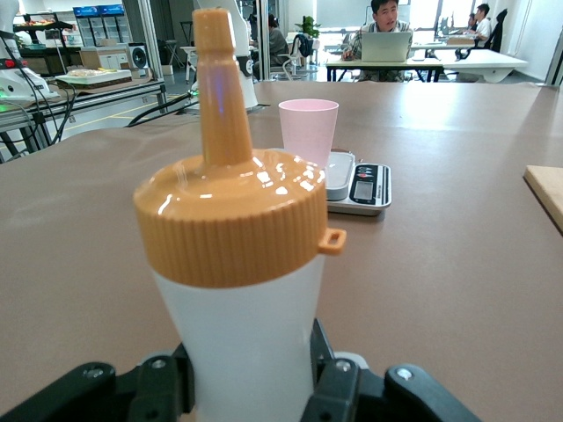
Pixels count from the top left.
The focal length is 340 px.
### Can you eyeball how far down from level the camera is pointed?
28°

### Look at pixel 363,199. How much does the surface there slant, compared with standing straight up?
88°

